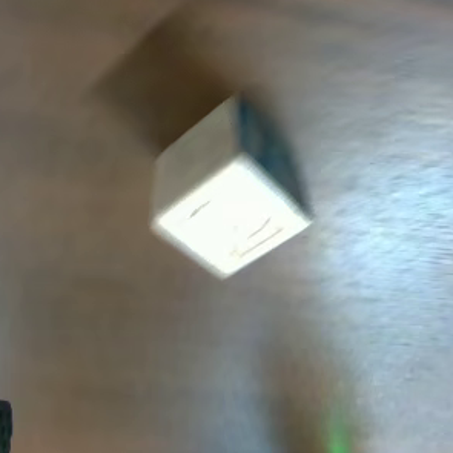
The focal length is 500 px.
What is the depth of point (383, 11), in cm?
12.2
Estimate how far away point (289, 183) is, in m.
0.141
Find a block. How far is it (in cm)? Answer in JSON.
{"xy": [228, 201], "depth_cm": 12.1}
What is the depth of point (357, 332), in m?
0.210
